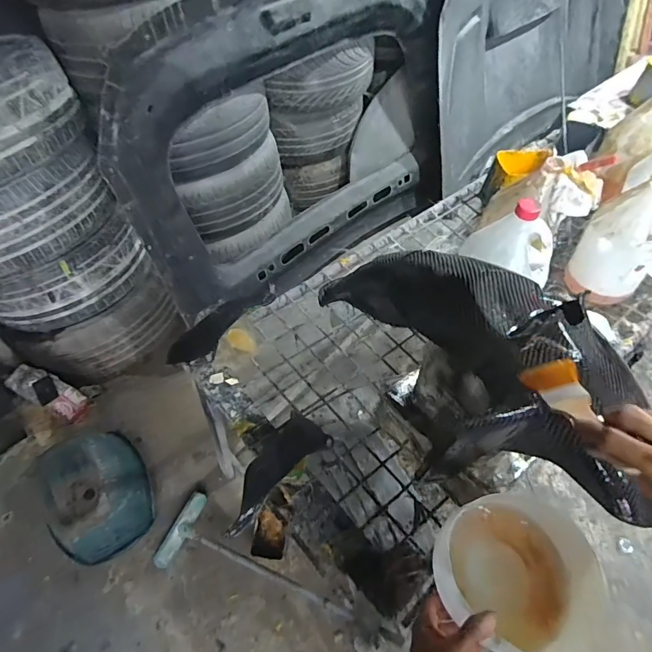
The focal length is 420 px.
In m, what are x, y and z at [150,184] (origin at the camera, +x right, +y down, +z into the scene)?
(-0.541, -0.427, 1.325)

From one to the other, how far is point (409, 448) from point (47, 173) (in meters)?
1.33

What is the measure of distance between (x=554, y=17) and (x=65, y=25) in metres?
2.16

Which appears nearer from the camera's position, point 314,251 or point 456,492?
point 456,492

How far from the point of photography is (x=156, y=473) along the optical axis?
1411 mm

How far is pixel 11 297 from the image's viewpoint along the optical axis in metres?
1.42

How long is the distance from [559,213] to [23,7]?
177.8 centimetres

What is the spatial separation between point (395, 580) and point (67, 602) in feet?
3.85

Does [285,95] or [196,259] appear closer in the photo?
[196,259]

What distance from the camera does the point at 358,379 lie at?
33.25 inches

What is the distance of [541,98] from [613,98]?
912 mm

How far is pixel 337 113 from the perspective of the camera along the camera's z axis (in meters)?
1.90

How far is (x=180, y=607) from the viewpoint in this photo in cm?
122.7

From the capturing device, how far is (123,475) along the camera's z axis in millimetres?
1325

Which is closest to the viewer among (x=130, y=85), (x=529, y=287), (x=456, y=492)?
(x=529, y=287)

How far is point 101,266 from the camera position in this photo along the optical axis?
149.4cm

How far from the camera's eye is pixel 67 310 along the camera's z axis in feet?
4.87

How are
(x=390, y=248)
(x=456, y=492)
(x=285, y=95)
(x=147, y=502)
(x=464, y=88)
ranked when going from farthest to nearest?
(x=464, y=88) → (x=285, y=95) → (x=147, y=502) → (x=390, y=248) → (x=456, y=492)

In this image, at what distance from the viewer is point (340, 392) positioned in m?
0.82

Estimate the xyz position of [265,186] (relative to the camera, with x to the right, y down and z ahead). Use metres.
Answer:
(-0.247, -0.556, 1.739)

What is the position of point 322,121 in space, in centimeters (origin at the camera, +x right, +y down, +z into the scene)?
(-1.5, -88.6, 191.0)

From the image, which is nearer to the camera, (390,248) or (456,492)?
(456,492)

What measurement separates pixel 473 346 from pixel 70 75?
1607 mm
